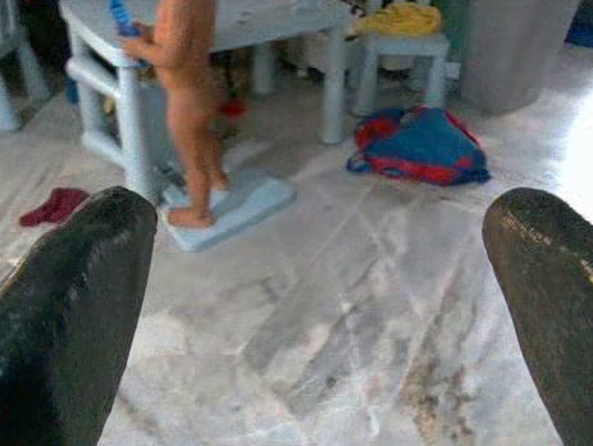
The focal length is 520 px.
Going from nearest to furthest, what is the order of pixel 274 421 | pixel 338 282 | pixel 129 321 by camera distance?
pixel 129 321, pixel 274 421, pixel 338 282

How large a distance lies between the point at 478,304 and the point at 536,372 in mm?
1158

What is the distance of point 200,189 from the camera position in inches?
47.84

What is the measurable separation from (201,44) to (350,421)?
0.771 metres

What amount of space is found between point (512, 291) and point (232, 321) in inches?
40.91

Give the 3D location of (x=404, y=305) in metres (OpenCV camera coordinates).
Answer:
(0.232, 0.176, 1.162)

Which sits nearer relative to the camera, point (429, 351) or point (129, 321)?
point (129, 321)

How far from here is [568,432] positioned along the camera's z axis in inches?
3.21

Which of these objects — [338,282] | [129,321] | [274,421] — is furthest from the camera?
[338,282]

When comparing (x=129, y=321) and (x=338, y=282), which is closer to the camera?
(x=129, y=321)

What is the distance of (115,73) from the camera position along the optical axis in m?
1.371

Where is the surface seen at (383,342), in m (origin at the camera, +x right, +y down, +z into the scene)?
(0.174, 0.238, 1.083)

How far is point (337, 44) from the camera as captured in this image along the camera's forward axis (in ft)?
4.817

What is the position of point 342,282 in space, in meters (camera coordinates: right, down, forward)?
(0.103, 0.132, 1.204)

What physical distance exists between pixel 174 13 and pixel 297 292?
0.636 m

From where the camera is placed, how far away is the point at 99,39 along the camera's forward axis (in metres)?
1.159

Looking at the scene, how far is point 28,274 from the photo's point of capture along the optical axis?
65 millimetres

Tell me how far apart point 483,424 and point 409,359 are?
16.8 centimetres

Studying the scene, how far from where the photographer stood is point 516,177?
1584 mm

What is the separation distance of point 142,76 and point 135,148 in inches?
6.96

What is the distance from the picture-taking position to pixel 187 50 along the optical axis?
1.015 meters

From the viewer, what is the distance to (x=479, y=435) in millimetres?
950

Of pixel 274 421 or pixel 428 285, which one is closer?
pixel 274 421
